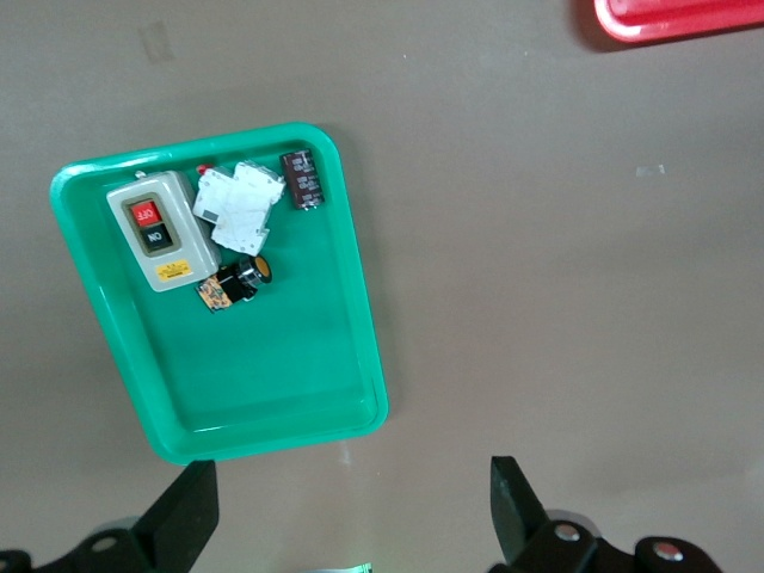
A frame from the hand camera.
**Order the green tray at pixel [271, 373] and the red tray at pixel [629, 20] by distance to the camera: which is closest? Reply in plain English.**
Looking at the green tray at pixel [271, 373] and the red tray at pixel [629, 20], the camera sits closer to the red tray.

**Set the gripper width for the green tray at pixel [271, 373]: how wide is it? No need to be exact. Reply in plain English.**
Side to side, the width of the green tray at pixel [271, 373] is about 26 cm.

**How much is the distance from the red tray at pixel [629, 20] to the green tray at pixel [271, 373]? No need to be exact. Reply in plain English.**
The segment joining the red tray at pixel [629, 20] and the green tray at pixel [271, 373] has a length of 48 cm.

